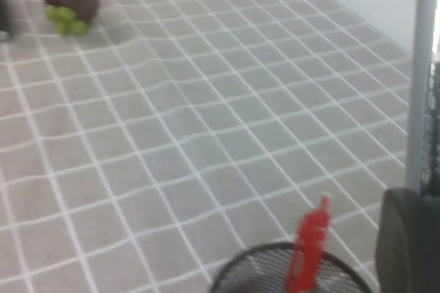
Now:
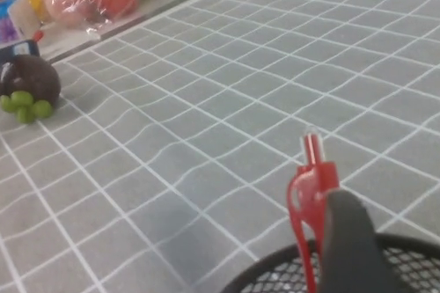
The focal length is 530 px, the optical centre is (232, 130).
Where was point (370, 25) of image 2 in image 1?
[356, 61]
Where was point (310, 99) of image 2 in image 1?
[294, 109]
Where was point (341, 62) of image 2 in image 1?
[325, 85]
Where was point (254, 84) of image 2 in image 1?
[256, 76]
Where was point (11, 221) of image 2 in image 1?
[47, 123]
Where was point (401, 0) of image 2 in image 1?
[388, 47]
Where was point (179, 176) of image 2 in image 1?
[183, 136]
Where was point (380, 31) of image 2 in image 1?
[362, 70]
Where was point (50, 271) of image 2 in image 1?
[78, 176]
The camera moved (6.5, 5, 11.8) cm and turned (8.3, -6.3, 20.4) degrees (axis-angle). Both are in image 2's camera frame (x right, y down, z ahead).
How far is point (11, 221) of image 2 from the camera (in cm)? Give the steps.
In image 1: (47, 123)
Lens distortion: small
Corrected for the turn = (47, 123) rotated by (-8.3, 6.3, -20.4) degrees = (129, 252)
Shift in x = 129 - 11 = 118 px
Pixels from centre = 129 - 232 = -103 px
Depth = (focal length · move right - pixels from centre · move ahead) / shift = (530 · 6.5 - (-103) · 11.8) / 118 = (3445 - (-1215.4)) / 118 = 4660.4 / 118 = 39.5 cm
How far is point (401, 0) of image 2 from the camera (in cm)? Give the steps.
In image 1: (388, 47)
Lens distortion: small
Corrected for the turn = (388, 47) rotated by (-8.3, 6.3, -20.4) degrees = (422, 61)
Shift in y = 61 - 0 = 61 px
Pixels from centre = 61 - 130 = -69 px
Depth = (focal length · move down - pixels from centre · move ahead) / shift = (530 · 5 - (-69) · 11.8) / 61 = (2650 - (-814.2)) / 61 = 3464.2 / 61 = 56.8 cm
